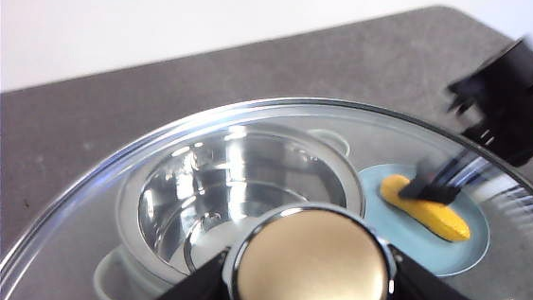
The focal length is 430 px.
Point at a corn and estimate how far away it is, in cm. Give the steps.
Position in the image: (434, 215)
Edges: (383, 180), (467, 238)
Apparent span = √((467 - 383)² + (238 - 180)²) = 102 px
Real span ≈ 13.3 cm
Depth = focal length × real span / apparent span = 430 × 13.3 / 102 = 56.1 cm
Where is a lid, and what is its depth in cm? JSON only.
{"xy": [512, 243], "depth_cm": 57.9}
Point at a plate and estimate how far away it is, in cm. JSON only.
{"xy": [445, 257], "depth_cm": 54.7}
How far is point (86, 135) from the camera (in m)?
0.662
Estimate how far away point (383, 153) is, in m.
0.666
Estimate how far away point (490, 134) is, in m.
0.450
